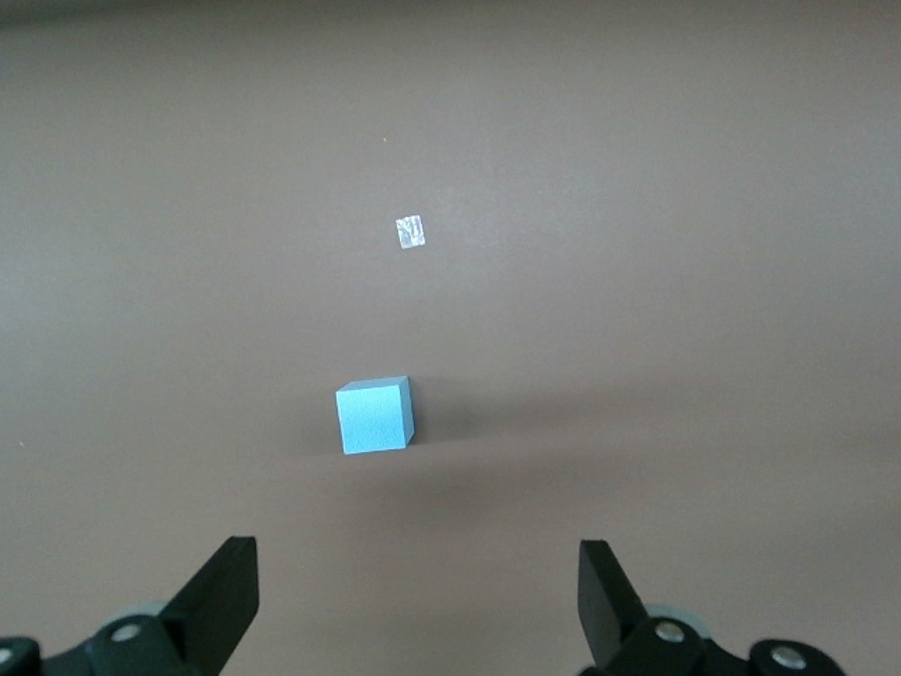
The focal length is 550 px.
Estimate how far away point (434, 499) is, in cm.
56.8
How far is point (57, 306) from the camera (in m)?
0.56
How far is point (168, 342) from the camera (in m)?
0.56
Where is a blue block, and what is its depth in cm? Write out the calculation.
Location: (373, 407)
Endpoints: (371, 381), (379, 449)
Apparent span = √((379 − 371)² + (449 − 381)²) = 68 px
Real span ≈ 6.3 cm
Distance = focal length × real span / apparent span = 550 × 6.3 / 68 = 51.0 cm
